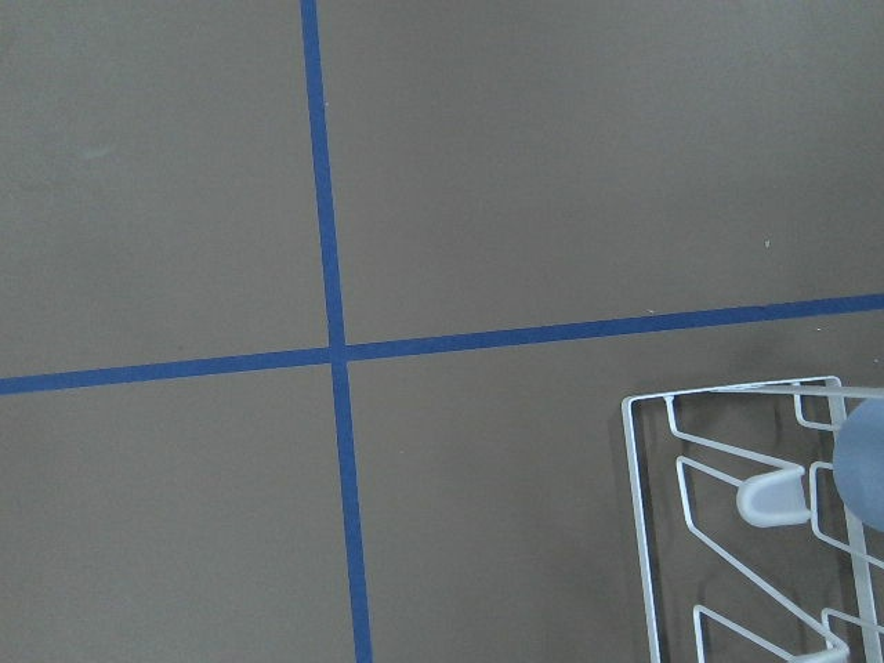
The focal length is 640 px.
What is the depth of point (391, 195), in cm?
40.9
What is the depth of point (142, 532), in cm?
39.5
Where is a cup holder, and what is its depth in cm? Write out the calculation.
Location: (753, 502)
Opposite edges: (736, 503), (804, 494)
Apparent span = √((804 - 736)² + (503 - 494)²) = 69 px
Physical span ≈ 2.6 cm
Distance from the camera = focal length × physical span / apparent span = 640 × 2.6 / 69 = 24.1 cm
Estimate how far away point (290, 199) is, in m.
0.408
